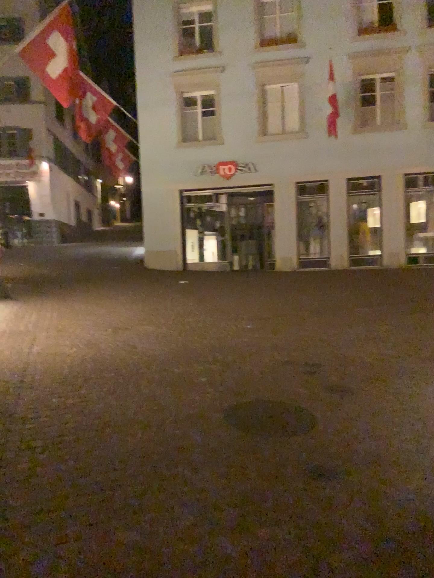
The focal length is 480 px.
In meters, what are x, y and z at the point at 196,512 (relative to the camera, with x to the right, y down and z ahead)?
(-0.10, 1.20, 2.51)

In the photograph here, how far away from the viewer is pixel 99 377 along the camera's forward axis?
15.3ft

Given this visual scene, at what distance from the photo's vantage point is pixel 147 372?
4.80m

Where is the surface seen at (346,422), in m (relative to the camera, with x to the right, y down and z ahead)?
(0.98, 1.05, 3.62)

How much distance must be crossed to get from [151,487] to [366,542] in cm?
118

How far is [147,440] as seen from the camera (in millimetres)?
3336

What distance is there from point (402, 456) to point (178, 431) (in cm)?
152

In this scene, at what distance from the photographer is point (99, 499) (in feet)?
8.63

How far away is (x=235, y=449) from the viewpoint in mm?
3211

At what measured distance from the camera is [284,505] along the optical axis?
2559mm

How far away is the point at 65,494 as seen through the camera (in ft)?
8.77

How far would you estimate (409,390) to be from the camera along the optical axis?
422 cm

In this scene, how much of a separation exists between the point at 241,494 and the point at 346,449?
90 cm

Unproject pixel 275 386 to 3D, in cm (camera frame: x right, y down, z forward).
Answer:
(55, 95, 439)

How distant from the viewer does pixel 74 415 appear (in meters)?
3.75
